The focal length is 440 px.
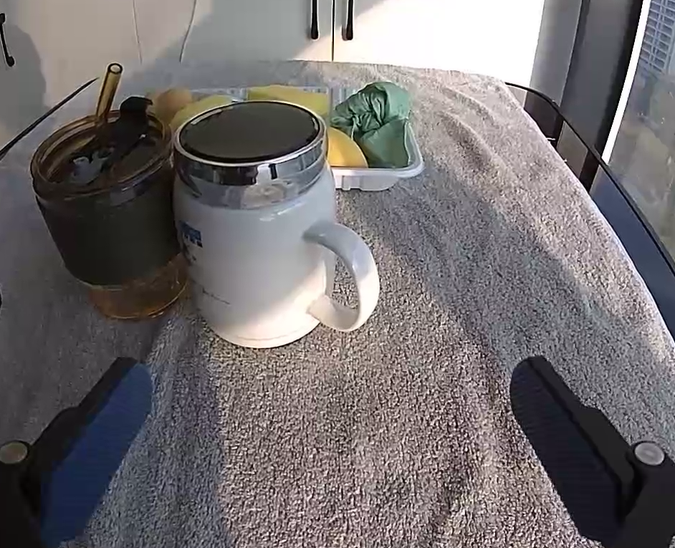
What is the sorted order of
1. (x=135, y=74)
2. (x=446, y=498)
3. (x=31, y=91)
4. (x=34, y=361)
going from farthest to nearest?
(x=31, y=91) > (x=135, y=74) > (x=34, y=361) > (x=446, y=498)

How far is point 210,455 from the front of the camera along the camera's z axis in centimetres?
20.2

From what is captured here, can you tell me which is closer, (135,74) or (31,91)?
(135,74)

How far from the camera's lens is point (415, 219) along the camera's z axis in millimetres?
346

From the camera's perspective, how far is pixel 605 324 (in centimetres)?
26.5

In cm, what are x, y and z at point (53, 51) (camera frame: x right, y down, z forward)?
(-60.6, -45.8, 70.0)

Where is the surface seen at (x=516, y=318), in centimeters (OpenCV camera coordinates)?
(11.8, 3.1, 27.2)

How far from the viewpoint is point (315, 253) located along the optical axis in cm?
21.7

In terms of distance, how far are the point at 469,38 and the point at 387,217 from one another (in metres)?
0.54

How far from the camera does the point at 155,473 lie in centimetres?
19.1

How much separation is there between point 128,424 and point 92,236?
14.5cm

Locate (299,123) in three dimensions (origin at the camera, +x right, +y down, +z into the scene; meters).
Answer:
(-0.019, -0.073, 0.205)

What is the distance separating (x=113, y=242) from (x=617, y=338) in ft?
1.04

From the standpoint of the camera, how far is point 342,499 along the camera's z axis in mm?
190

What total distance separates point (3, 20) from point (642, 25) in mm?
1289

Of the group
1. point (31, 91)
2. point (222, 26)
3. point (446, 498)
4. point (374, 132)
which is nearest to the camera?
point (446, 498)

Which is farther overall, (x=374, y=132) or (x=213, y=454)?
(x=374, y=132)

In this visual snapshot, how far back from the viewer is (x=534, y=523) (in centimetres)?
17.5

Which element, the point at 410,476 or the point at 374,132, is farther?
the point at 374,132

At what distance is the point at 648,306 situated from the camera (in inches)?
10.85

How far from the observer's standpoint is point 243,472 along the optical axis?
197 mm

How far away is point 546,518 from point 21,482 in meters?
0.21

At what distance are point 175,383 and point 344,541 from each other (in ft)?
0.41
